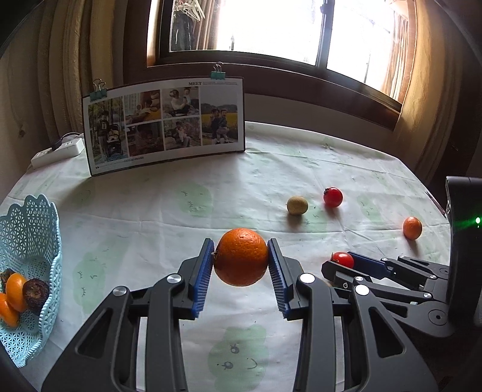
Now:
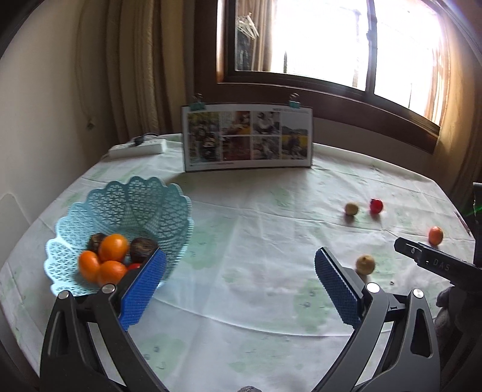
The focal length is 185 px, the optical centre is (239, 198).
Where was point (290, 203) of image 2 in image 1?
[207, 206]
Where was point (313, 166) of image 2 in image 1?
[248, 149]
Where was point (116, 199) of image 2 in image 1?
[18, 225]
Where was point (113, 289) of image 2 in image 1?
on the gripper
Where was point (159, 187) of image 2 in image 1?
[46, 206]
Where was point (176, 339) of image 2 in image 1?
out of view
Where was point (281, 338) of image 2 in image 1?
out of view
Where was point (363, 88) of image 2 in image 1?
[315, 62]
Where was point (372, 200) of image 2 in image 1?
[326, 191]
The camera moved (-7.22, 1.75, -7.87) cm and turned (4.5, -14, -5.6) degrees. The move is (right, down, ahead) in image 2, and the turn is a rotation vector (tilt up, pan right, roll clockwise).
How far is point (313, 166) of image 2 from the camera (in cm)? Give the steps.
Same point in image 1: (248, 149)
Lens distortion: too large to triangulate
Estimated depth ≈ 42.0 cm
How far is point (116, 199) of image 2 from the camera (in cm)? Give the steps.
Same point in image 1: (18, 225)
Lens distortion: too large to triangulate
Estimated depth ≈ 25.1 cm
